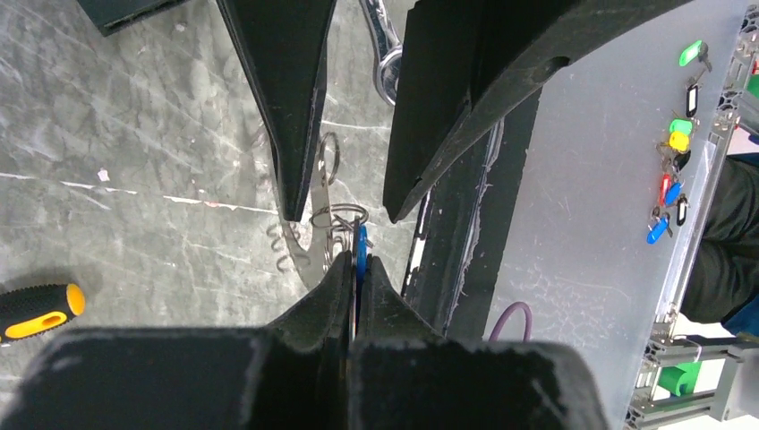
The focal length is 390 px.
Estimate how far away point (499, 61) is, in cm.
8.7
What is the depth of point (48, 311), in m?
0.231
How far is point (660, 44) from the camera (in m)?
0.500
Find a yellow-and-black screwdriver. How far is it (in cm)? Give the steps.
Position in the image: (38, 308)
Endpoints: (33, 287), (45, 331)
Size in the image = √((45 − 33)² + (331 − 287)²) = 46 px
True size ≈ 2.8 cm
Distance = focal length × true size ÷ size in the image = 390 × 2.8 ÷ 46 = 23.7 cm
